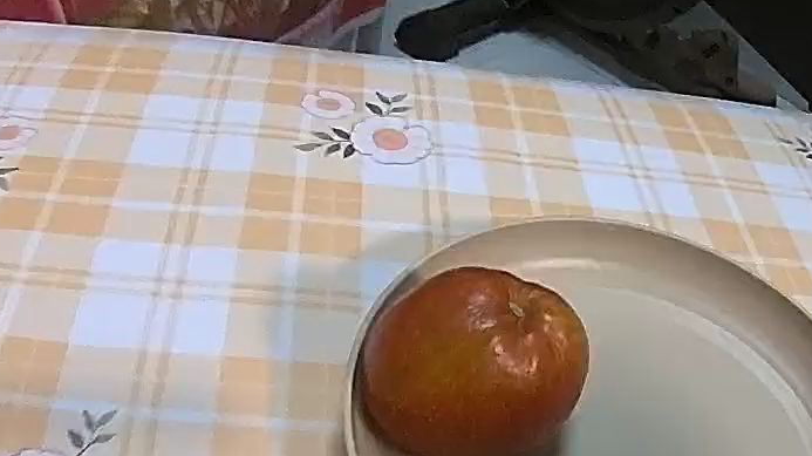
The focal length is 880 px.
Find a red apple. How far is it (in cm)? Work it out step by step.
Pixel: (471, 373)
Endpoints: (370, 331), (575, 404)
Size in pixels = √((575 − 370)² + (404 − 331)²) = 218 px
True size ≈ 6.6 cm
Depth = focal length × true size / size in pixels = 880 × 6.6 / 218 = 26.6 cm
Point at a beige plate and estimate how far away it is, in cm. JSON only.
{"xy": [724, 405], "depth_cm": 31.9}
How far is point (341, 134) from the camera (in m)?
0.404
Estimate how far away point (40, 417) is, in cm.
26.3
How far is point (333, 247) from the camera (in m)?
0.347
